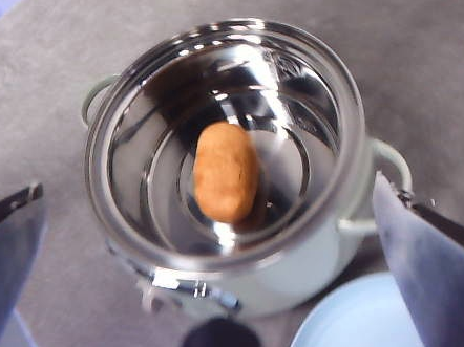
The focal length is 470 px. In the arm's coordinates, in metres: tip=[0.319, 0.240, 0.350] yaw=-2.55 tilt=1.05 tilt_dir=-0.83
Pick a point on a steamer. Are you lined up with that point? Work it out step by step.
Steamer: at (96, 159)
Where the gripper would land if lowered straight down: below the picture
Offset right in the picture ≈ -0.155 m
Offset up in the picture ≈ 0.153 m
Picture right, in the arm's axes = (cos(yaw), sin(yaw)) = (cos(-2.55), sin(-2.55)) = (-0.830, -0.558)
Picture up, in the arm's axes = (-sin(yaw), cos(yaw)) = (0.558, -0.830)
Move = offset right × picture right + offset up × picture up = -0.155 × (-0.830, -0.558) + 0.153 × (0.558, -0.830) = (0.214, -0.040) m
New position = tip + move = (0.319, 0.240) + (0.214, -0.040) = (0.533, 0.200) m
Distance to move = √(0.214² + (-0.040)²) = 0.218 m
Lined up (within 0.02 m)? 0.218 ≥ 0.02, so no
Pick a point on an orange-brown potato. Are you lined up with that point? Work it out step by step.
Orange-brown potato: at (226, 171)
Where the gripper would land if lowered straight down: below the picture
Offset right in the picture ≈ -0.044 m
Offset up in the picture ≈ 0.139 m
Picture right, in the arm's axes = (cos(yaw), sin(yaw)) = (cos(-2.55), sin(-2.55)) = (-0.830, -0.558)
Picture up, in the arm's axes = (-sin(yaw), cos(yaw)) = (0.558, -0.830)
Move = offset right × picture right + offset up × picture up = -0.044 × (-0.830, -0.558) + 0.139 × (0.558, -0.830) = (0.114, -0.091) m
New position = tip + move = (0.319, 0.240) + (0.114, -0.091) = (0.433, 0.149) m
Distance to move = √(0.114² + (-0.091)²) = 0.146 m
Lined up (within 0.02 m)? 0.146 ≥ 0.02, so no
